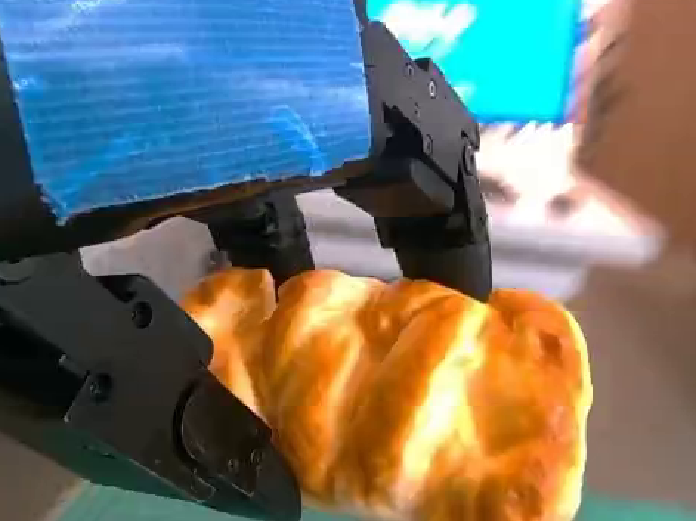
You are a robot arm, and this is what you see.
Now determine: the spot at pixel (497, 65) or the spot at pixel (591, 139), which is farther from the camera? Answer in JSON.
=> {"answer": "spot at pixel (591, 139)"}
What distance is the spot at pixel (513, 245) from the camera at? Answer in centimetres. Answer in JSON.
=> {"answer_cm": 88.5}
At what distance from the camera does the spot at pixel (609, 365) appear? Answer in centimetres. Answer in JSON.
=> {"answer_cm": 196.6}
